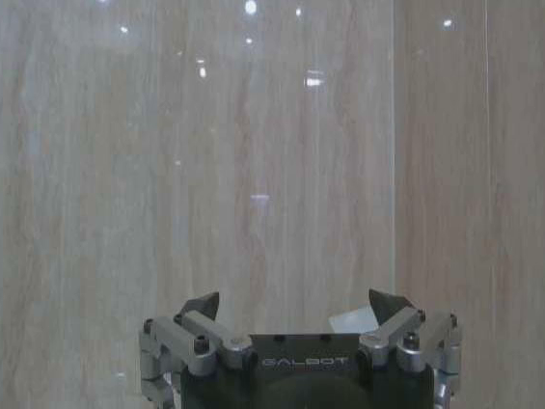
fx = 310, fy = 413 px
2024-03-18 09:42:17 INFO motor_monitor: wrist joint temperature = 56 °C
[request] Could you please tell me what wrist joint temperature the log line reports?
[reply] The log line reports a wrist joint temperature of 56 °C.
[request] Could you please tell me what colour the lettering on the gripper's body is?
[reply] The lettering is light grey.
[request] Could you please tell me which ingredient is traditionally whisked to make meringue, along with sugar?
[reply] Egg whites
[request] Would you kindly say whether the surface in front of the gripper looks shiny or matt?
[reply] Shiny, with reflections
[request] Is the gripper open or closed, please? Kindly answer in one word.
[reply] Open
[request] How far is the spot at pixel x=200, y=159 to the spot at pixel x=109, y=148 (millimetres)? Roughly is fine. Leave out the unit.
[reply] 162
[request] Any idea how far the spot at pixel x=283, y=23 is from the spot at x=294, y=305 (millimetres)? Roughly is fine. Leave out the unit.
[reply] 409
